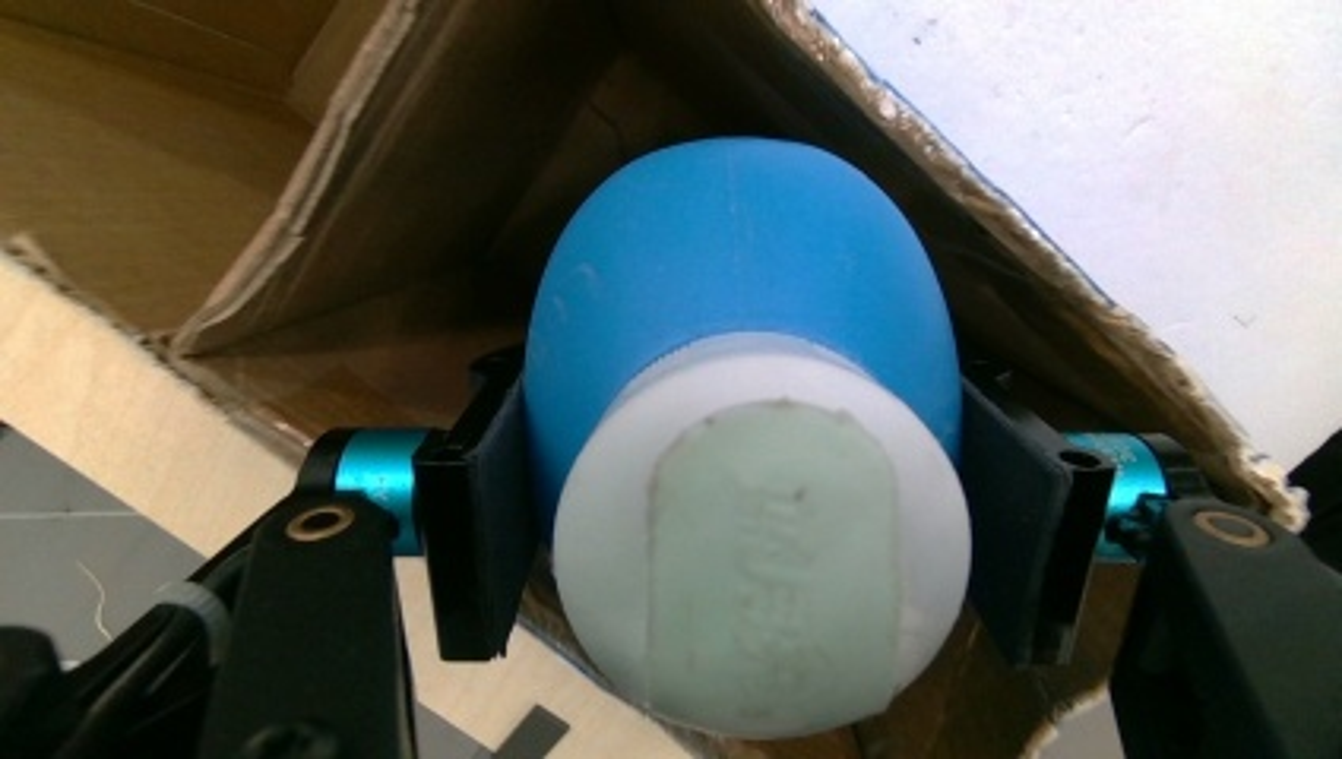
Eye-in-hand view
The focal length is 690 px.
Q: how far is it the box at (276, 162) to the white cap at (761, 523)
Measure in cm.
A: 19.7 cm
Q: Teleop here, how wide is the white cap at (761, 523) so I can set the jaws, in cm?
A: 3.8 cm
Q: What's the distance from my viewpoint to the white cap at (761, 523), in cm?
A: 6.2 cm
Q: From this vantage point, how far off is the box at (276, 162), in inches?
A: 7.7 in
